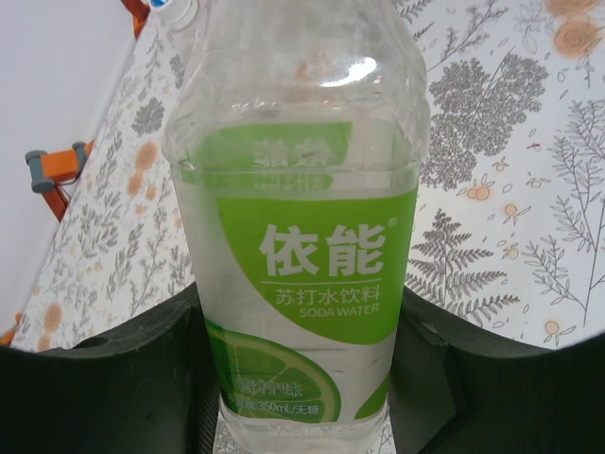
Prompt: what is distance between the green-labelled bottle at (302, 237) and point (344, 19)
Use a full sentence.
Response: Going straight from the green-labelled bottle at (302, 237) to point (344, 19) covers 1.8 inches.

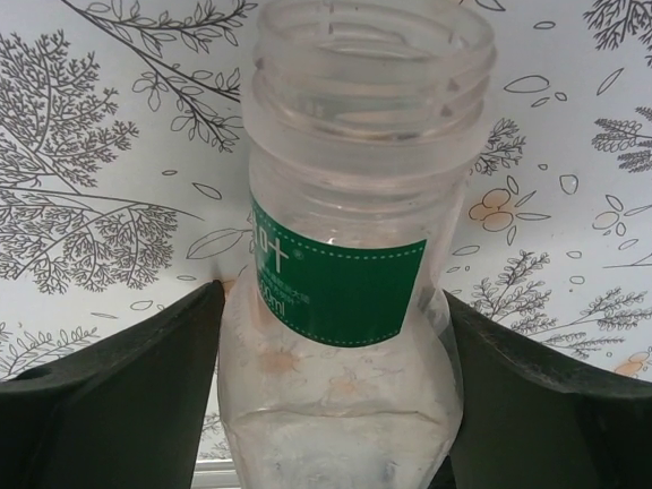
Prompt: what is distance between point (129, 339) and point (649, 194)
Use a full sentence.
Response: Going straight from point (129, 339) to point (649, 194) covers 6.0 inches.

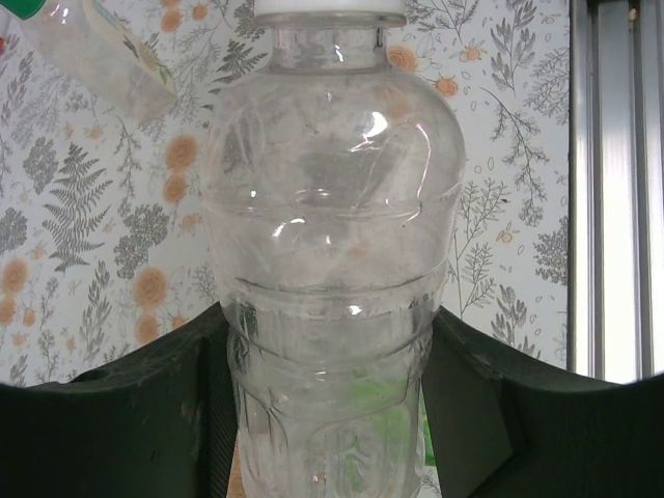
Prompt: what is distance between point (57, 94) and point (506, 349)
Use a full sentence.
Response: Going straight from point (57, 94) to point (506, 349) covers 24.1 inches.

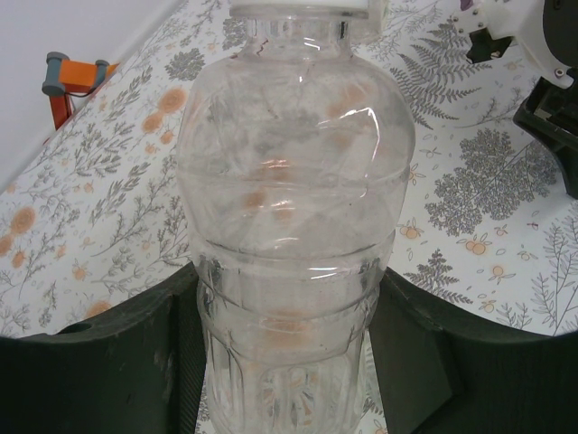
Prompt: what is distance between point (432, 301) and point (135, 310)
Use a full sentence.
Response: Going straight from point (432, 301) to point (135, 310) covers 3.0 inches.

